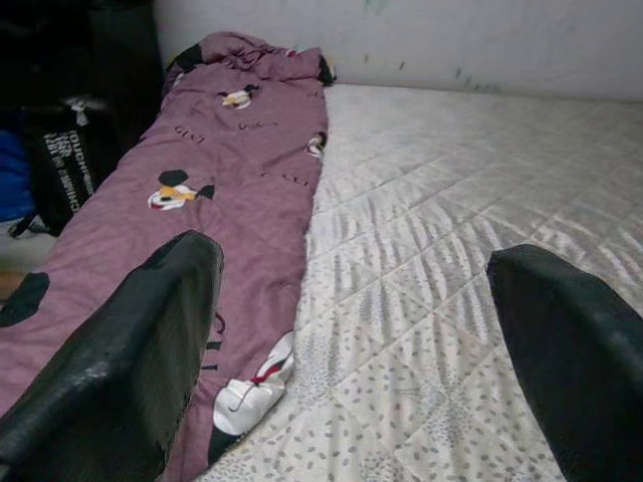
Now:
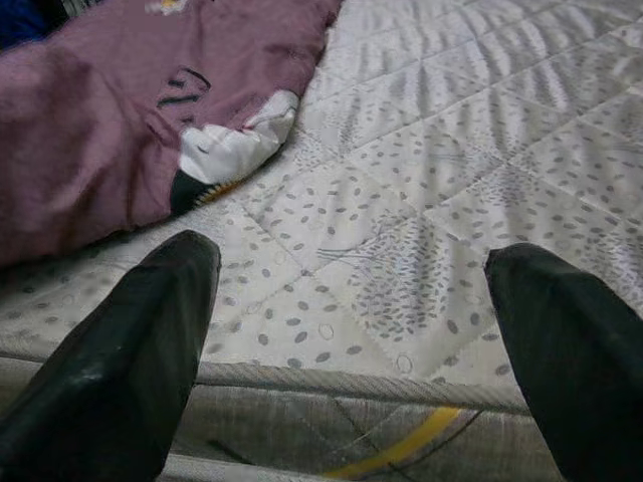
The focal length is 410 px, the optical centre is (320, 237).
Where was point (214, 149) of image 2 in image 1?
[240, 407]
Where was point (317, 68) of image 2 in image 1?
[302, 285]
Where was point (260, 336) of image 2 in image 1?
out of view
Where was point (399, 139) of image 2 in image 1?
[371, 371]
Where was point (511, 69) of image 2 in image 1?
[447, 293]
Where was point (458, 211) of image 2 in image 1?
[418, 451]
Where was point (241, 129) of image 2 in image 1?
[257, 381]
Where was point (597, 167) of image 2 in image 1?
[508, 404]
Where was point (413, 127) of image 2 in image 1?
[380, 357]
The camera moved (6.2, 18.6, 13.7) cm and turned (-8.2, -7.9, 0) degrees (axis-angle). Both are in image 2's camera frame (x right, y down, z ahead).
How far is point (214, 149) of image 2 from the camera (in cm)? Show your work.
Same point in image 1: (240, 407)
Lens distortion: small
With the camera's turn undone = (240, 407) rotated by (8.2, 7.9, 0) degrees = (300, 339)
Disparity in y = 339 - 149 = 190 px
Pixels from centre = 339 - 237 = 102 px
Depth = (focal length × move down - pixels from centre × move ahead) / disparity = (410 × 18.6 - 102 × 13.7) / 190 = (7626 - 1397.4) / 190 = 6228.6 / 190 = 32.8 cm
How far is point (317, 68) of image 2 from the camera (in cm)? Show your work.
Same point in image 1: (302, 285)
Lens distortion: small
With the camera's turn undone = (302, 285) rotated by (8.2, 7.9, 0) degrees = (359, 226)
Disparity in y = 226 - 68 = 158 px
Pixels from centre = 226 - 237 = -11 px
Depth = (focal length × move down - pixels from centre × move ahead) / disparity = (410 × 18.6 - (-11) × 13.7) / 158 = (7626 - (-150.7)) / 158 = 7776.7 / 158 = 49.2 cm
